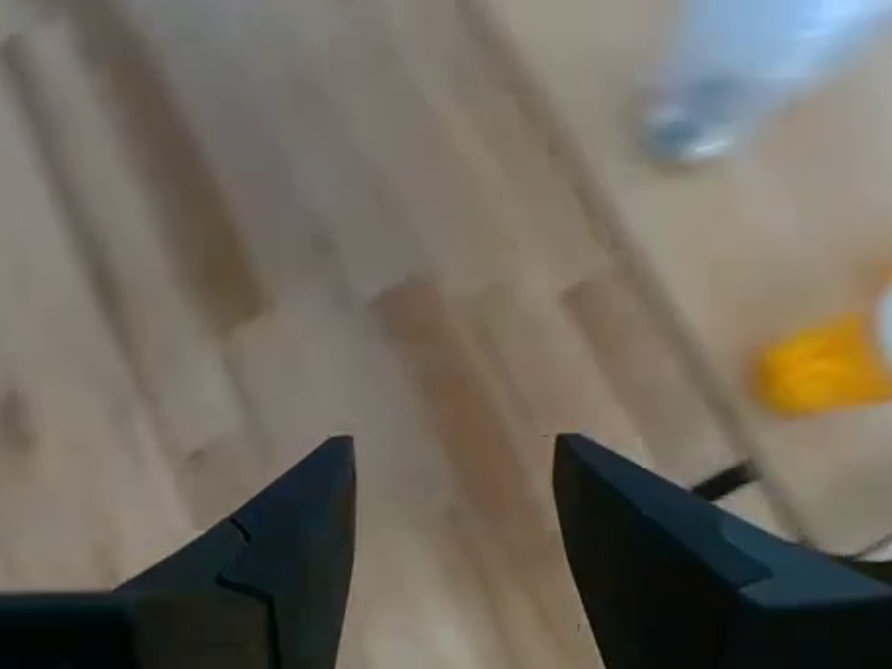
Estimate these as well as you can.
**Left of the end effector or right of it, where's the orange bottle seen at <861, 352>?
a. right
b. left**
a

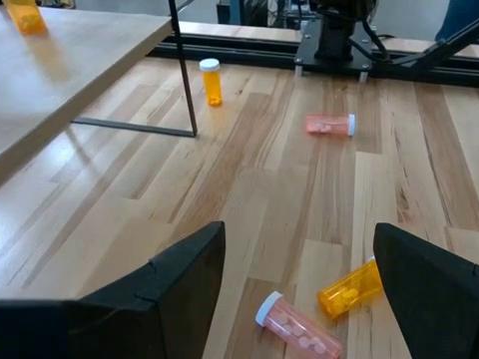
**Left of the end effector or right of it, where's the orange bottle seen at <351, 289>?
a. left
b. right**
b

